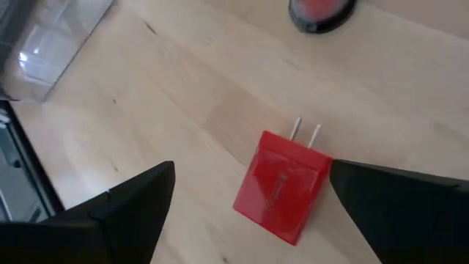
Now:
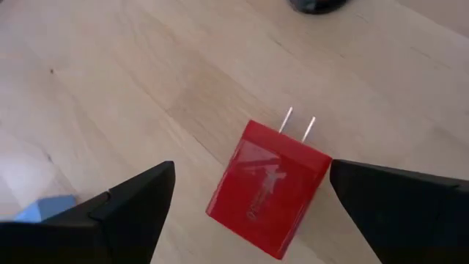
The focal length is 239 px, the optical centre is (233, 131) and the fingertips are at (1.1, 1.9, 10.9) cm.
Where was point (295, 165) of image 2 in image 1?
[302, 167]
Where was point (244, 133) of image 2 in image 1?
[260, 142]
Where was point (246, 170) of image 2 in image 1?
[263, 173]
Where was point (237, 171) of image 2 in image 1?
[255, 174]
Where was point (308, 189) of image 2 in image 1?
[314, 187]
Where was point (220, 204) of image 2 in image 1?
[243, 201]
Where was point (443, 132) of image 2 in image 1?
[444, 130]
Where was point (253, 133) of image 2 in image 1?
[267, 142]
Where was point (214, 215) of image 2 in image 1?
[239, 210]
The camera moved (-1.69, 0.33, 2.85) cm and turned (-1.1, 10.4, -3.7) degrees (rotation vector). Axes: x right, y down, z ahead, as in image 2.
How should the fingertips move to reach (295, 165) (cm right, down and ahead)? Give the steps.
Same point in image 1: (302, 167)
Lens distortion: small
With the camera's turn undone = (302, 167) rotated by (1.1, -10.4, 3.7) degrees = (255, 164)
Shift in x = 255 - 295 = -40 px
Pixels from centre = 255 - 233 = 22 px
Depth = (focal length · move right - pixels from centre · move ahead) / shift = (239 · (-1.69) - 22 · 2.85) / (-40) = (-403.91 - 62.7) / (-40) = -466.61 / (-40) = 11.7 cm
Right of the camera = (x - centre x) · depth / focal length = (295 - 233) · 11.7 / 239 = 3.0 cm
Down from the camera = (y - centre y) · depth / focal length = (165 - 131) · 11.7 / 239 = 1.7 cm
From the fingertips = (right, down, depth) - fingertips = (3.0, 1.7, 11.7) - (1.1, 1.9, 10.9) = (1.9, -0.2, 0.8) cm
Between the fingers? maybe
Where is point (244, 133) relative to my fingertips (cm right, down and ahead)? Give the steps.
Same point in image 1: (260, 142)
Lens distortion: small
With the camera's turn undone = (260, 142) rotated by (1.1, -10.4, 3.7) degrees = (216, 138)
Shift in x = 216 - 244 = -28 px
Pixels from centre = 216 - 233 = -17 px
Depth = (focal length · move right - pixels from centre · move ahead) / shift = (239 · (-1.69) - (-17) · 2.85) / (-28) = (-403.91 - (-48.45)) / (-28) = -355.46 / (-28) = 12.7 cm
Right of the camera = (x - centre x) · depth / focal length = (244 - 233) · 12.7 / 239 = 0.6 cm
Down from the camera = (y - centre y) · depth / focal length = (133 - 131) · 12.7 / 239 = 0.1 cm
From the fingertips = (right, down, depth) - fingertips = (0.6, 0.1, 12.7) - (1.1, 1.9, 10.9) = (-0.5, -1.8, 1.8) cm
Between the fingers? no
